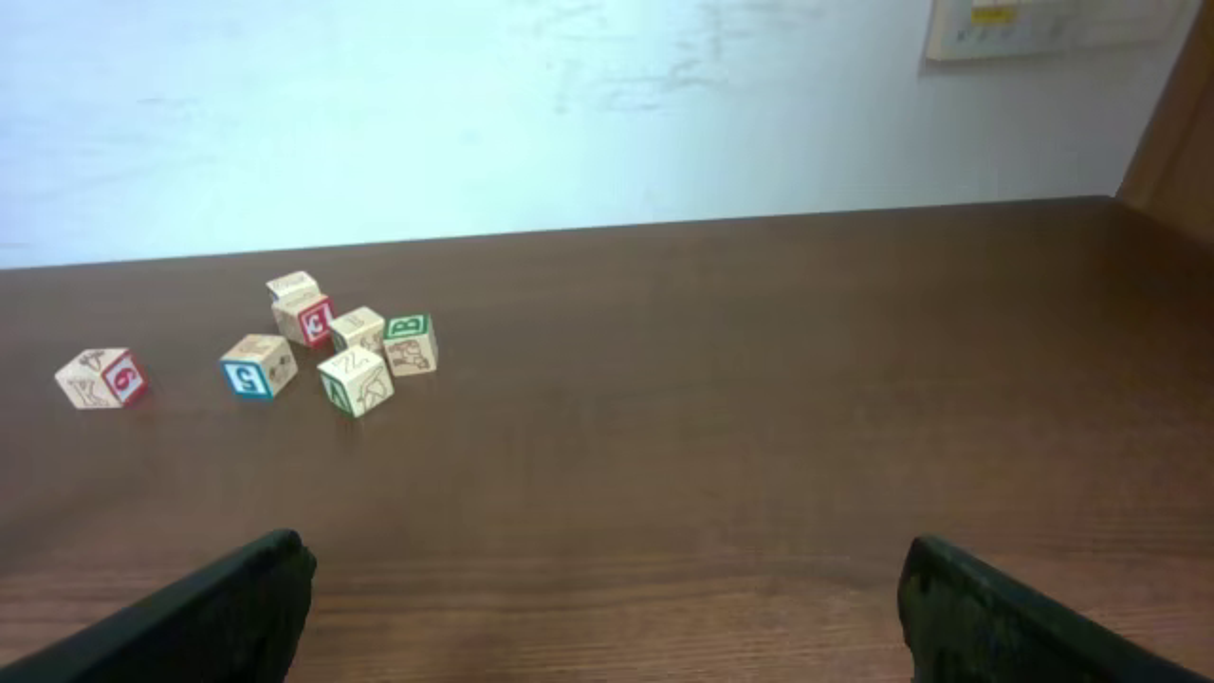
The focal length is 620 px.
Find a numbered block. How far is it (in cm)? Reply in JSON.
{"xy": [355, 378], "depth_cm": 38.1}
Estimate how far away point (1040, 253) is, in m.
0.535
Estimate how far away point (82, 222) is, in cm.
59.1
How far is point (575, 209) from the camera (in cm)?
61.5
